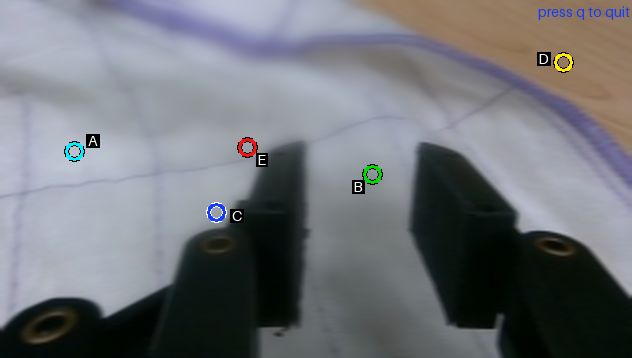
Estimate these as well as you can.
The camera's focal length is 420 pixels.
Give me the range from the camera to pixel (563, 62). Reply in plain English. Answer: 20.4 centimetres.
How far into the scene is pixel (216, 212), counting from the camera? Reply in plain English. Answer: 14.6 centimetres or so.
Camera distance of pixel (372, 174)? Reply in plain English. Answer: 15.5 centimetres.
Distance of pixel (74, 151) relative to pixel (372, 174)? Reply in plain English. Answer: 11.1 centimetres
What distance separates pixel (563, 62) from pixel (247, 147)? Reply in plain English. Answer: About 16.2 centimetres.
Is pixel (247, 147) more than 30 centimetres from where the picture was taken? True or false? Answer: false
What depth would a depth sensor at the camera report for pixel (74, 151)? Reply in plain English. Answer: Around 15.5 centimetres.
